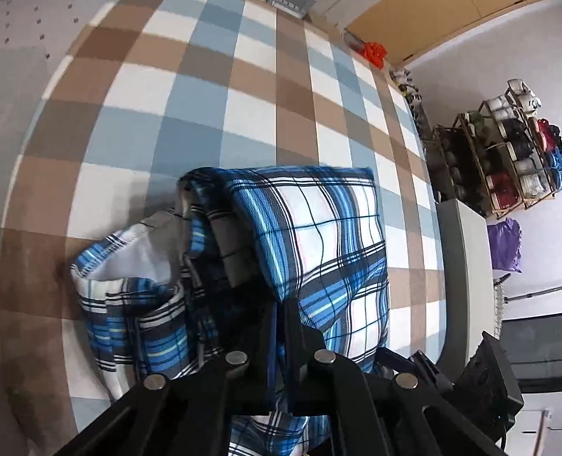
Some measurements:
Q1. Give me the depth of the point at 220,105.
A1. 25.8 cm from the camera.

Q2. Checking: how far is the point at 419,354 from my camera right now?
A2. I'd estimate 26.4 cm.

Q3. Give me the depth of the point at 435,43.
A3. It's roughly 141.5 cm from the lens.

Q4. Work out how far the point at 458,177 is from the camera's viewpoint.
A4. Estimated at 129.5 cm.

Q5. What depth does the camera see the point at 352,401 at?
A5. It's about 5.6 cm away.

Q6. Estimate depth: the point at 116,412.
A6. It's 4.8 cm away.

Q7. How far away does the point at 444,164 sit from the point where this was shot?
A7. It's about 136.4 cm away.

